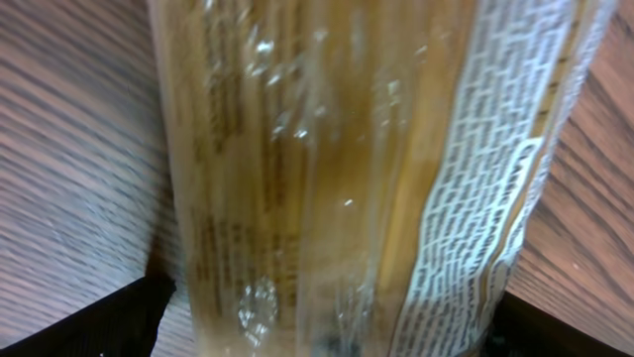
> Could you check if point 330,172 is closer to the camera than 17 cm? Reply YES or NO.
YES.
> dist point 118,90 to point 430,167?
7.4 cm.
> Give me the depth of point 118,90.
7.4 cm.
